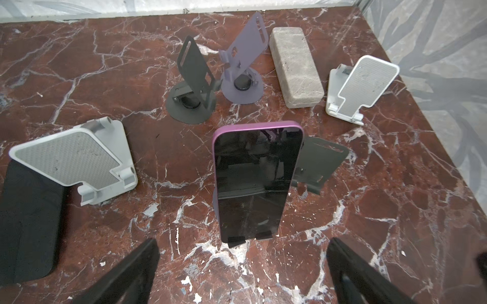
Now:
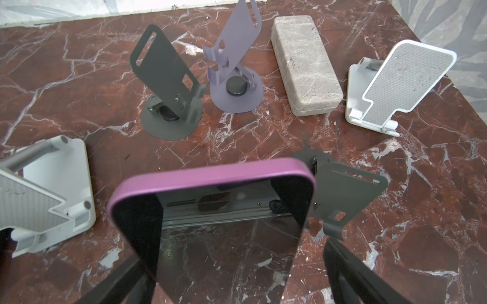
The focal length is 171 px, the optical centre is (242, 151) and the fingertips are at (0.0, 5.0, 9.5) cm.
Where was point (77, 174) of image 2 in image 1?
[121, 147]
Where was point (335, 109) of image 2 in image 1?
[318, 104]
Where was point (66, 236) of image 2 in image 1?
[117, 194]
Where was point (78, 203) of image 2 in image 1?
[127, 168]
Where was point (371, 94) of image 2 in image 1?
[344, 92]
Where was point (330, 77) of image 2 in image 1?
[314, 79]
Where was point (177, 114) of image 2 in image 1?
[195, 103]
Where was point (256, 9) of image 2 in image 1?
[262, 26]
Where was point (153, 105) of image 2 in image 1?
[177, 95]
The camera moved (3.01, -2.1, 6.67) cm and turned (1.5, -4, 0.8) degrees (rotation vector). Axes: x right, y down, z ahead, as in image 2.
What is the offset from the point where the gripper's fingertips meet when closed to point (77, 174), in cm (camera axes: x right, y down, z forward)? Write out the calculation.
Same point in image 1: (121, 147)
Lens distortion: small
Corrected for the turn = (121, 147) rotated by (-1.5, 4, -0.8) degrees = (138, 153)
Shift in x = 138 - 77 = 61 px
Pixels from centre = 138 - 242 = -104 px
Depth = (focal length · move right - pixels from centre · move ahead) / shift = (171 · 3.01 - (-104) · 6.67) / 61 = (514.71 - (-693.68)) / 61 = 1208.39 / 61 = 19.8 cm
Right of the camera ≈ -19.2 cm
Down from the camera ≈ 2.5 cm
Offset = (right, down, depth) - fingertips = (-19.2, 2.5, 19.8) - (0.0, 5.0, 9.5) = (-19.2, -2.5, 10.3) cm
Between the fingers? no
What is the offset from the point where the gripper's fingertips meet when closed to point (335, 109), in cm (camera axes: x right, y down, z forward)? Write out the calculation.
Same point in image 1: (318, 104)
Lens distortion: small
Corrected for the turn = (318, 104) rotated by (-1.5, 4, -0.8) degrees = (332, 106)
Shift in x = 332 - 335 = -3 px, too small to triangulate
Estimated depth ≈ 26.5 cm
Right of the camera ≈ 14.5 cm
Down from the camera ≈ -6.0 cm
Offset = (right, down, depth) - fingertips = (14.5, -6.0, 26.5) - (0.0, 5.0, 9.5) = (14.5, -11.0, 17.0) cm
Between the fingers? no
